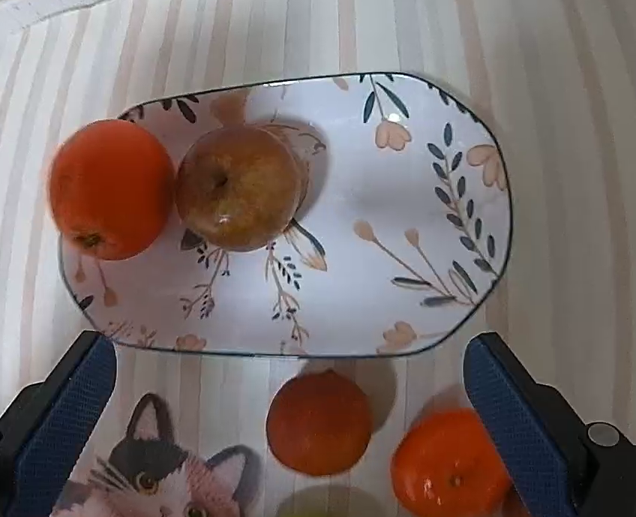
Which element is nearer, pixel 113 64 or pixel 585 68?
pixel 585 68

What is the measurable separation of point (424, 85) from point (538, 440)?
0.699 feet

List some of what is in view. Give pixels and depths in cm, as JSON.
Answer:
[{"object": "dark orange", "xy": [319, 422], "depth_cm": 20.9}]

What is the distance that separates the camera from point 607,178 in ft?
0.791

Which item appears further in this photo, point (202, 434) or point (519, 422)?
point (202, 434)

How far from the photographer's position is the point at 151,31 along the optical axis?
12.62 inches

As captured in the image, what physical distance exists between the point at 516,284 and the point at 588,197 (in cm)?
7.0

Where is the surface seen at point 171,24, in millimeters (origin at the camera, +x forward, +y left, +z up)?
(318, 114, 182)

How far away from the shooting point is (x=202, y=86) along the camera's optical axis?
0.302 meters

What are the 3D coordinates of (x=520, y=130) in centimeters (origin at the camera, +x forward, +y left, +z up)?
(25.6, -12.4, 7.4)

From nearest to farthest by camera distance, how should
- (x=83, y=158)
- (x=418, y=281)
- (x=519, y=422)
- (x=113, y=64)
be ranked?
(x=519, y=422)
(x=83, y=158)
(x=418, y=281)
(x=113, y=64)

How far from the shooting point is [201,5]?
31.5 cm

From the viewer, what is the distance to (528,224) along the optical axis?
248 mm

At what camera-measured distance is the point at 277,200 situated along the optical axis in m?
0.223

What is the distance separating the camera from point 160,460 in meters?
0.267

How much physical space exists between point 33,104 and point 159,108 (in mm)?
163

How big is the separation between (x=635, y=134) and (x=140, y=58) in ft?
1.184

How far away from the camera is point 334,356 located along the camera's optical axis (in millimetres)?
231
